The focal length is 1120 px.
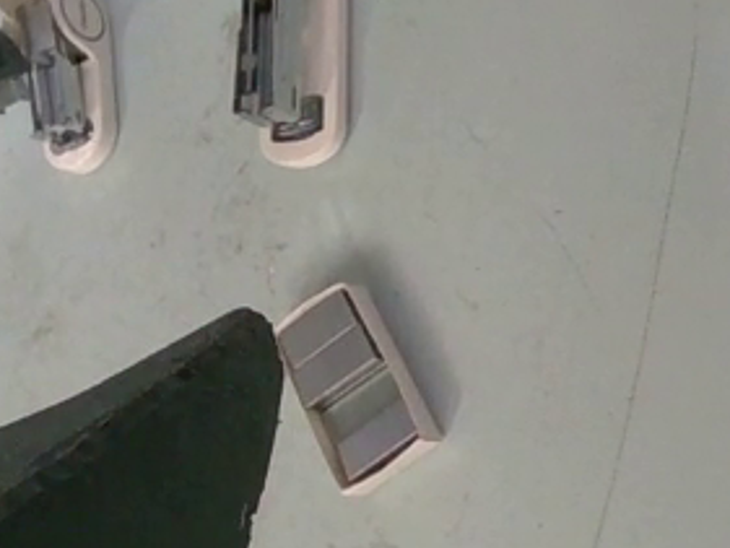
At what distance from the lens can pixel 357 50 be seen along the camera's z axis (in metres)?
0.373

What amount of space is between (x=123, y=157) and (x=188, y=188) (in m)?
0.033

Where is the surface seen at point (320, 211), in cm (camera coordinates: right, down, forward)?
(-1.3, -2.0, 36.8)

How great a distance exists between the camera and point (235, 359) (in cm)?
13.9

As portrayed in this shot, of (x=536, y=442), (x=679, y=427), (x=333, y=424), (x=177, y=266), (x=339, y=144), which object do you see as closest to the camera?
(x=679, y=427)

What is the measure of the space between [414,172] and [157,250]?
0.100 metres

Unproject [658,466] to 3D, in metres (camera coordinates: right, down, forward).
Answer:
(0.078, 0.052, 0.294)

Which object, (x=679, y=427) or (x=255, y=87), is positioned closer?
(x=679, y=427)

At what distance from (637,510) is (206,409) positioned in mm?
193

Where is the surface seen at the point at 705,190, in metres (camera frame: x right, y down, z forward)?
(0.094, -0.023, 0.300)

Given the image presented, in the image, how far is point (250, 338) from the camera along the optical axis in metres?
0.146

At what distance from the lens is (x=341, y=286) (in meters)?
0.342

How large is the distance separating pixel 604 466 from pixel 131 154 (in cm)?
20.7

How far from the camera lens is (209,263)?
1.272 feet

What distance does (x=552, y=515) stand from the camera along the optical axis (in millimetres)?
308

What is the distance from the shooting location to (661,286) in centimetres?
30.2

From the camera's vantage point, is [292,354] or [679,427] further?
[292,354]

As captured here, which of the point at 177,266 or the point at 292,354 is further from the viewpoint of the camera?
the point at 177,266

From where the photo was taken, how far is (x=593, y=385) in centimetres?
30.8

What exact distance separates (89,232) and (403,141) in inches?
5.00

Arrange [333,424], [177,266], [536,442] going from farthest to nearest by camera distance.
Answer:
1. [177,266]
2. [333,424]
3. [536,442]

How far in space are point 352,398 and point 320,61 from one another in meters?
0.111

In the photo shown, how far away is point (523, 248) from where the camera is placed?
32.7 cm
